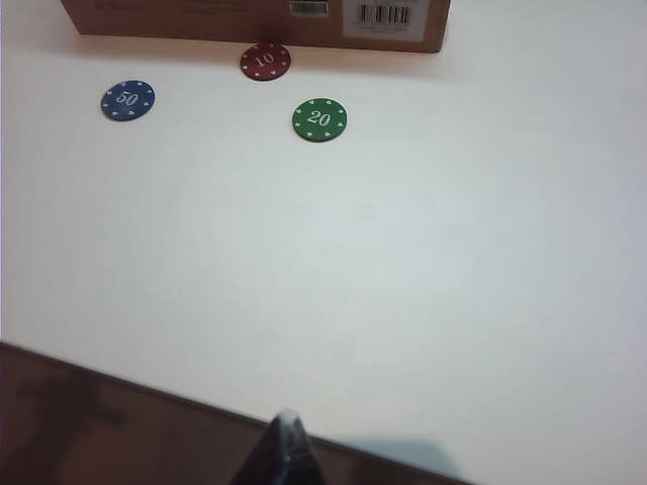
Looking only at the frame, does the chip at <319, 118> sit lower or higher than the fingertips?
higher
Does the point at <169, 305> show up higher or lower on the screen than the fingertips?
higher
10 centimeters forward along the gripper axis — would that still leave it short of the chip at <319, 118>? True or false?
true
